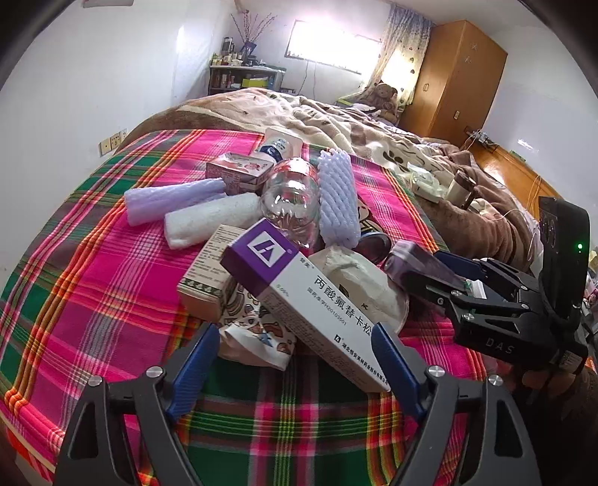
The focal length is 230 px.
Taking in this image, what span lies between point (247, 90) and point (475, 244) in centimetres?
151.3

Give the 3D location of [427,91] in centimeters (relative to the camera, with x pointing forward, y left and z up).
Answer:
(154.0, -130.5, 170.8)

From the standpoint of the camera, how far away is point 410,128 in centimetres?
191.9

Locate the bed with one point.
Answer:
[93,269]

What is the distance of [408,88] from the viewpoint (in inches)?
70.47

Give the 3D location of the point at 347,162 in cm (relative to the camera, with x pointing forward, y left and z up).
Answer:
(21.6, -5.2, 10.3)

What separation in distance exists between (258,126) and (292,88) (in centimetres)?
214.6

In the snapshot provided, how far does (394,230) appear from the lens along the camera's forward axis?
292 mm

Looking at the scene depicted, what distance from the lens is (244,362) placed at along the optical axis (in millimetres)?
130

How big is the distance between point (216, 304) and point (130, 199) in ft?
0.48

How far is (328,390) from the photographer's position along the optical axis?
0.14 m

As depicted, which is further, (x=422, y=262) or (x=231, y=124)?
(x=231, y=124)

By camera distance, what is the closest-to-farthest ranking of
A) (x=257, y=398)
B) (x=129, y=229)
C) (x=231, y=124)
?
(x=257, y=398) → (x=129, y=229) → (x=231, y=124)

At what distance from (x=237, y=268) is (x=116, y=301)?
4.58 inches

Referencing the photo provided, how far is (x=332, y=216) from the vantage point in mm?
177

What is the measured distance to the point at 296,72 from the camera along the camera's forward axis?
1938mm

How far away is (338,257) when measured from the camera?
170 millimetres

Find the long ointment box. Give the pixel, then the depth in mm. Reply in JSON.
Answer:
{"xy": [302, 299], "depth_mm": 125}

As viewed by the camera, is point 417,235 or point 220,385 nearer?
point 220,385
